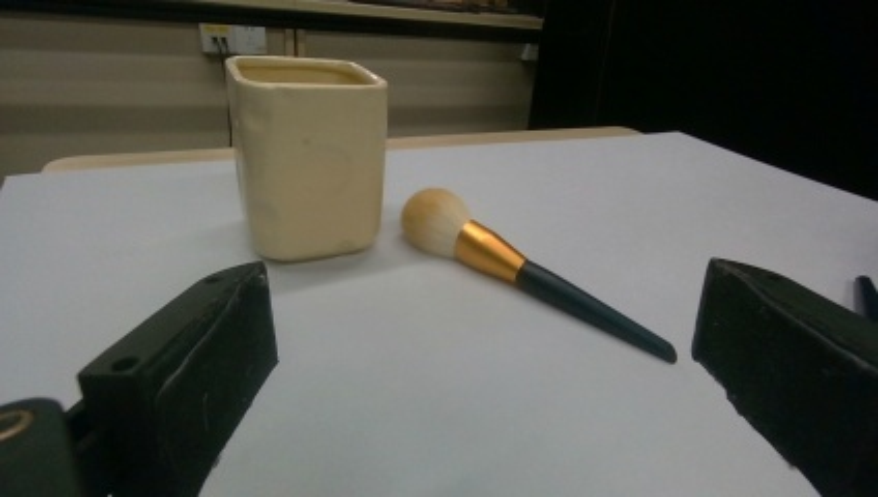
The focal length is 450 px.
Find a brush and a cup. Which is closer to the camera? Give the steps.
Brush: at (440, 228), depth: about 29.6 cm
Cup: at (305, 102), depth: about 23.0 cm
Compare the depths: 23.0 < 29.6
Closer: cup
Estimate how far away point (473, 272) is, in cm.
29.7
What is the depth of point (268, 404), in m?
0.192
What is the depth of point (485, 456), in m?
0.182
